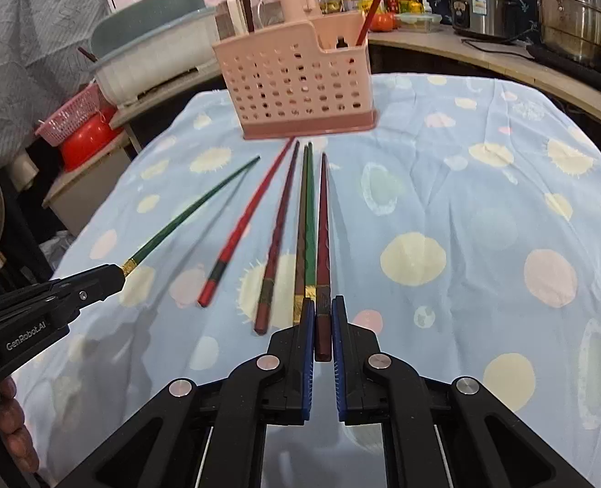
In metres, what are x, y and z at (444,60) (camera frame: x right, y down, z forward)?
(0.372, -0.488, 0.565)

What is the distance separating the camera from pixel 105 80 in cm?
56.0

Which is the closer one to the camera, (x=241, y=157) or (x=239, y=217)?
(x=239, y=217)

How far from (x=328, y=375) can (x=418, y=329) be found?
0.192 feet

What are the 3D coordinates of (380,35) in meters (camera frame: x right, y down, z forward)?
(0.247, -0.685, 0.723)

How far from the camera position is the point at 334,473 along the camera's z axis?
0.11 m

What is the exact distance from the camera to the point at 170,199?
318mm

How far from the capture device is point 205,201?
0.953 feet

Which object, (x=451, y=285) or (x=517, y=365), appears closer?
(x=517, y=365)

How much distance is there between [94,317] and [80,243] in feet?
0.54

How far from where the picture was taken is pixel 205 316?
0.634 feet

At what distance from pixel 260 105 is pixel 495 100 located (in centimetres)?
34.5

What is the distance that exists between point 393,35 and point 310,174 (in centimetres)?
82.1

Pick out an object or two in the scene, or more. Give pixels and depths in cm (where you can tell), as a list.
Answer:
- dark red chopstick (322,241)
- basket (296,82): 29.4 cm
- counter (527,62): 42.0 cm

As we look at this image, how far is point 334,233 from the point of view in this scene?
0.22m

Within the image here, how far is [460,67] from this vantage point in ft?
1.72

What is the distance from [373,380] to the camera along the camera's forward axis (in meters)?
0.07

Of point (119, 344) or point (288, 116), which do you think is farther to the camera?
point (288, 116)
